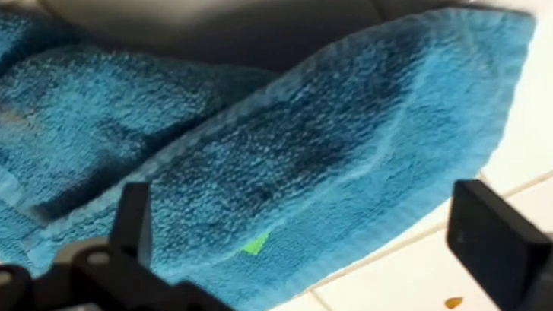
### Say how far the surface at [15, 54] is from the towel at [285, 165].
12.3 centimetres.

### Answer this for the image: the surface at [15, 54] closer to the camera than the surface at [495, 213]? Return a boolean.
False

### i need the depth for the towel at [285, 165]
20.6 centimetres.

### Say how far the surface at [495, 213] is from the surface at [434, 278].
20.8 centimetres.

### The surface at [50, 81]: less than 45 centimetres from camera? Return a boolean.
True

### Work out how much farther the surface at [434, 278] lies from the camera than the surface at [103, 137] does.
11.4 centimetres.

